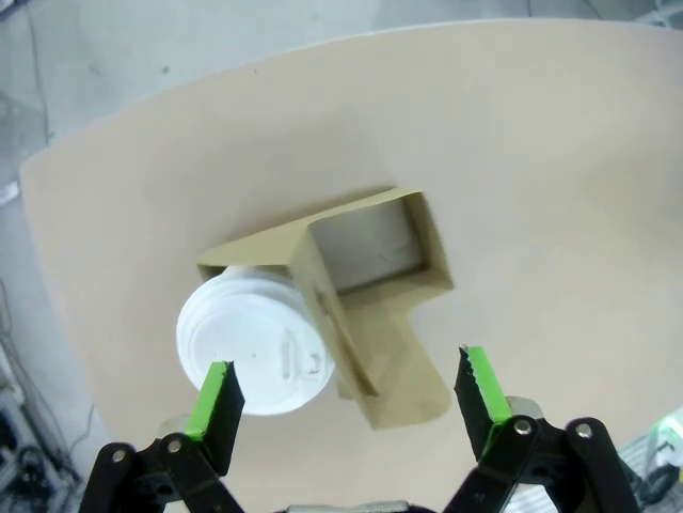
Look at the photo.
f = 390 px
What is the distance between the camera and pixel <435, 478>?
It's 42.8cm away.
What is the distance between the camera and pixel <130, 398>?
It's 39.8cm away.
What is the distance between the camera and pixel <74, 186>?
It's 35.6cm away.
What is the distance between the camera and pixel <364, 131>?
It's 36.2cm away.
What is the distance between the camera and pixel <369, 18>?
It's 107.9cm away.
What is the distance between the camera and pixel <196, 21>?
It's 107.1cm away.
